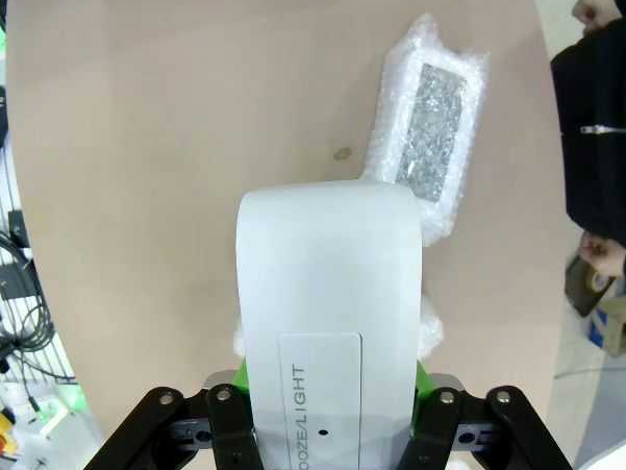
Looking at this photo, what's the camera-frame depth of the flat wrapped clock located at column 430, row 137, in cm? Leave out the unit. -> 28.6
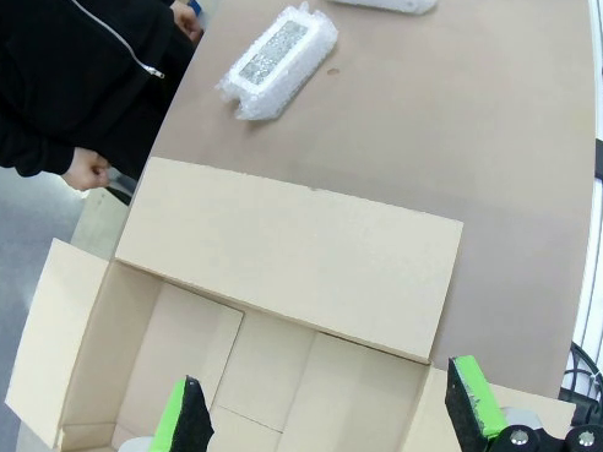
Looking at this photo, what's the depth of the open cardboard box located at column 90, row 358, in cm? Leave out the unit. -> 45.3
